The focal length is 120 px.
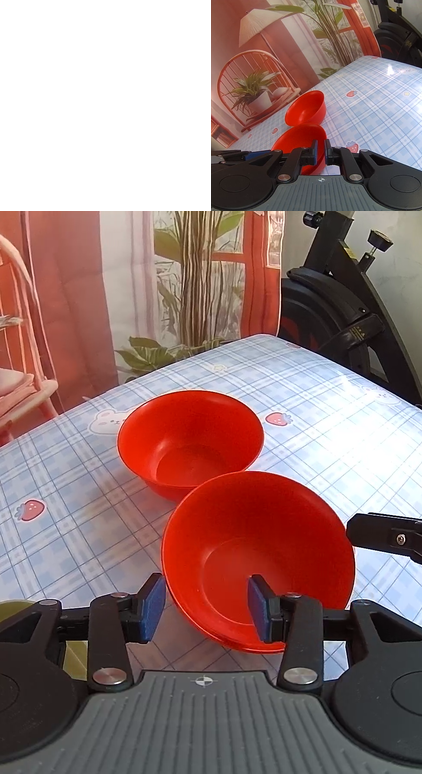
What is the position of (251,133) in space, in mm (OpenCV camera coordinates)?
(-288, 121, 473)

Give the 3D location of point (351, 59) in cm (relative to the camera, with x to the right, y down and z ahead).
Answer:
(18.4, -25.0, 59.7)

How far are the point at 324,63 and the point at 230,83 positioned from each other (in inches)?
19.76

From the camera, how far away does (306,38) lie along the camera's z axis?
504 millimetres

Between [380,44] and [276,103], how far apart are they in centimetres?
74.1

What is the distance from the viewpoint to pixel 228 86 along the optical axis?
1.662 ft

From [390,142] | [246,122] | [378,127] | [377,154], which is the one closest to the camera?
[377,154]

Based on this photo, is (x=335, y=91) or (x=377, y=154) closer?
(x=377, y=154)

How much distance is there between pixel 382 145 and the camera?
176mm

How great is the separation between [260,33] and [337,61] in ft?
1.333

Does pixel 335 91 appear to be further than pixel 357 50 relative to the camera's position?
No

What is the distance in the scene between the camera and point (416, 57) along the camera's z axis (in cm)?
42.4

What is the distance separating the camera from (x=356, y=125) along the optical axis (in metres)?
0.236

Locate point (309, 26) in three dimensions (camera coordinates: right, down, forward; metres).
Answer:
(-0.036, -0.363, 0.476)

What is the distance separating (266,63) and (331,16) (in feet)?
1.236

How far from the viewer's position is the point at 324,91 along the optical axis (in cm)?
39.6

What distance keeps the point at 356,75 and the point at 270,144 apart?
0.345m

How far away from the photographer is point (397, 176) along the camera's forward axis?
0.046 metres

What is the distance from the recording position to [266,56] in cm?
49.7

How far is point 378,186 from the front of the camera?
42mm

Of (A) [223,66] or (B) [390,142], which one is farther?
(A) [223,66]

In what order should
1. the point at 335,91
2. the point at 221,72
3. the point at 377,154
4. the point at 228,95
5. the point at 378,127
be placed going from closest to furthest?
the point at 377,154 → the point at 378,127 → the point at 335,91 → the point at 221,72 → the point at 228,95

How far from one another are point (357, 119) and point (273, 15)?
1.755 ft
